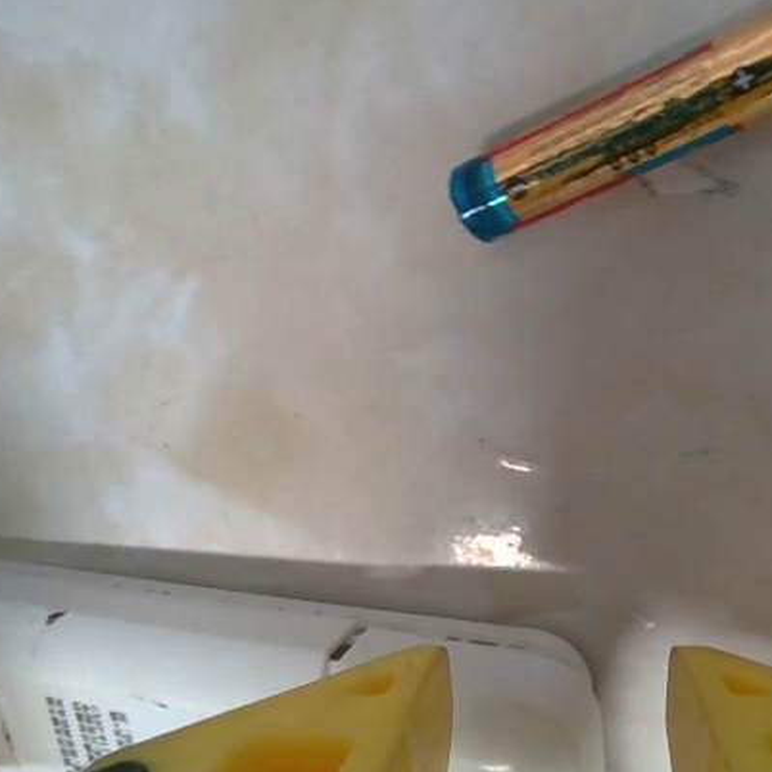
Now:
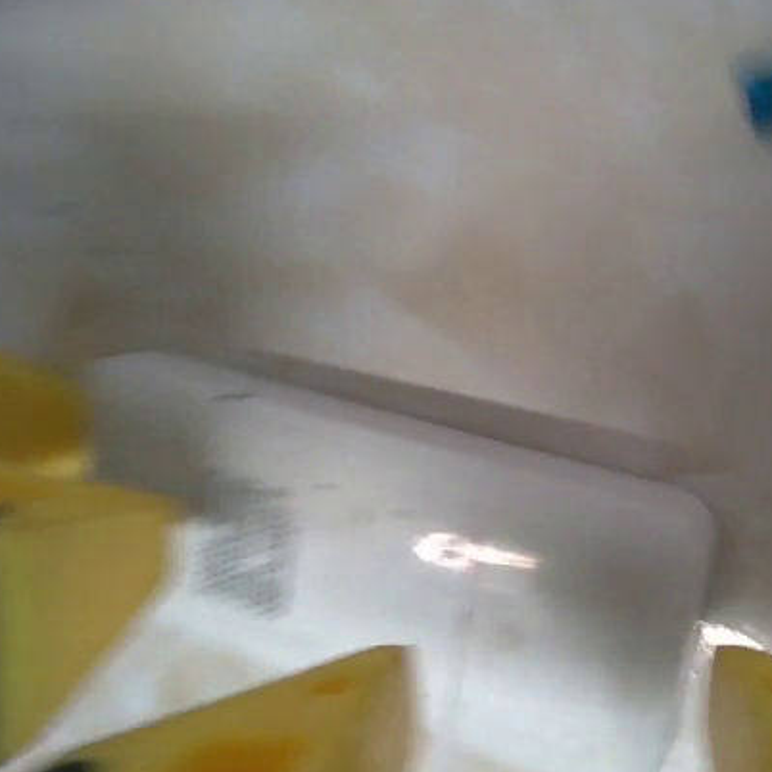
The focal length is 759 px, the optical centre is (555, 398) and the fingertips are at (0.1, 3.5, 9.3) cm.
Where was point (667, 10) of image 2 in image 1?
[363, 105]
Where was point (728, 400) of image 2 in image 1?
[550, 529]
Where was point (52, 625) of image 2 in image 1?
out of view
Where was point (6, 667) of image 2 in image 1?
out of view
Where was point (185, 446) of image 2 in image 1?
[13, 678]
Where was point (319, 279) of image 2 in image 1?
[99, 458]
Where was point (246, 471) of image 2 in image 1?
[76, 699]
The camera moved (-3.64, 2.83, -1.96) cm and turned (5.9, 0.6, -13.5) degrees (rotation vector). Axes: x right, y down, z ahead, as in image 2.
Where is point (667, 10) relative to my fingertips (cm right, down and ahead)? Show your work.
Match in image 1: (363, 105)
Lens distortion: small
Corrected for the turn = (363, 105) rotated by (-5.9, -0.6, 13.5) degrees = (424, 155)
Parallax in x = 424 - 667 = -243 px
Pixels from centre = 424 - 555 = -131 px
Depth = (focal length × move right - pixels from centre × move ahead) / parallax = (759 × (-3.64) - (-131) × (-1.96)) / (-243) = (-2762.76 - 256.76) / (-243) = -3019.52 / (-243) = 12.4 cm
Right of the camera = (x - centre x) × depth / focal length = (667 - 555) × 12.4 / 759 = 1.8 cm
Down from the camera = (y - centre y) × depth / focal length = (10 - 398) × 12.4 / 759 = -6.3 cm
Offset = (right, down, depth) - fingertips = (1.8, -6.3, 12.4) - (0.1, 3.5, 9.3) = (1.7, -9.8, 3.1) cm
Between the fingers? no
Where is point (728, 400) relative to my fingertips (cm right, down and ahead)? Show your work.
Match in image 1: (550, 529)
Lens distortion: small
Corrected for the turn = (550, 529) rotated by (-5.9, -0.6, 13.5) degrees = (501, 605)
Parallax in x = 501 - 728 = -227 px
Pixels from centre = 501 - 555 = -54 px
Depth = (focal length × move right - pixels from centre × move ahead) / parallax = (759 × (-3.64) - (-54) × (-1.96)) / (-227) = (-2762.76 - 105.84) / (-227) = -2868.6 / (-227) = 12.6 cm
Right of the camera = (x - centre x) × depth / focal length = (728 - 555) × 12.6 / 759 = 2.9 cm
Down from the camera = (y - centre y) × depth / focal length = (400 - 398) × 12.6 / 759 = 0.0 cm
Offset = (right, down, depth) - fingertips = (2.9, 0.0, 12.6) - (0.1, 3.5, 9.3) = (2.8, -3.5, 3.3) cm
Between the fingers? no
